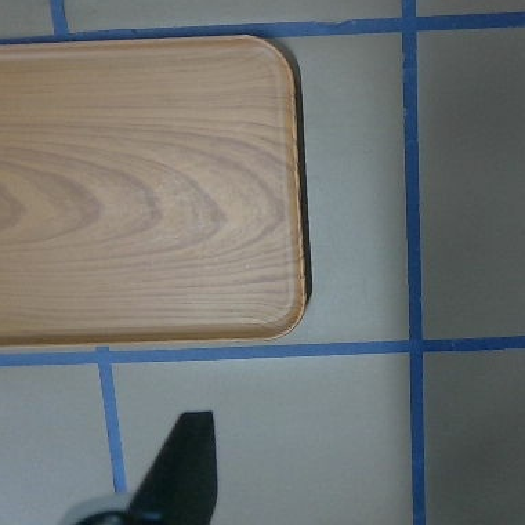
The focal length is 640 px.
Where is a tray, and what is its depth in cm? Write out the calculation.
Location: (108, 187)
Endpoints: (101, 41), (109, 341)
Size in the image = sqrt((109 - 101)^2 + (341 - 41)^2) = 300 px
Physical size: about 22.5 cm
Depth = focal length * physical size / size in the image = 640 * 22.5 / 300 = 48.0 cm
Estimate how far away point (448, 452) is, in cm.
51.4
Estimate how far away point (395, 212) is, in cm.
47.3
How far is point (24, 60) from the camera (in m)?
0.451
